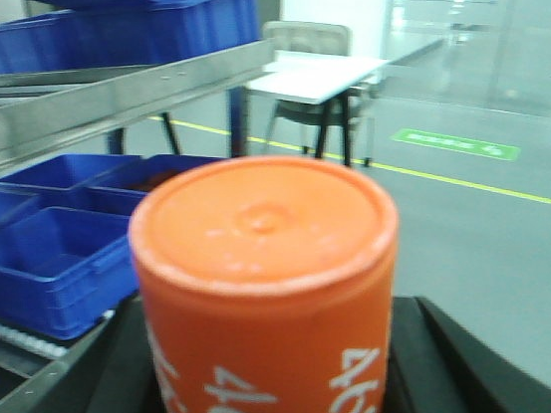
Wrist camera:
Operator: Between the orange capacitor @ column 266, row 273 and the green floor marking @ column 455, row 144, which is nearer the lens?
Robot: The orange capacitor
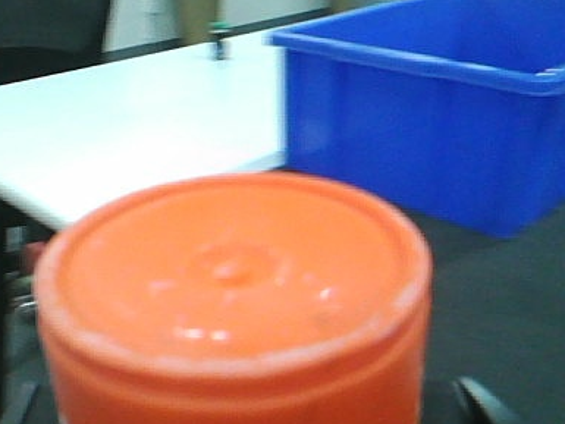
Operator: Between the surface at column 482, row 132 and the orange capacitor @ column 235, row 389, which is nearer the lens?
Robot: The orange capacitor @ column 235, row 389
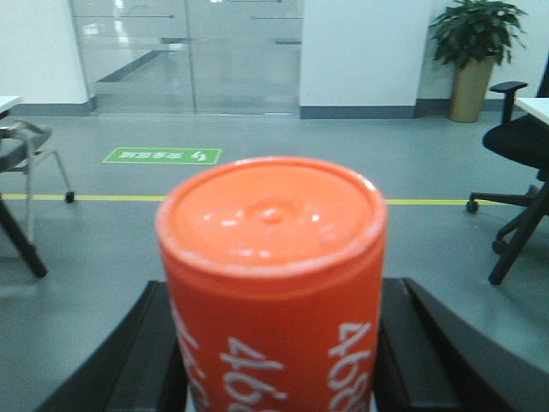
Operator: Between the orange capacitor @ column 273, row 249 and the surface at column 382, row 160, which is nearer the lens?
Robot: The orange capacitor @ column 273, row 249
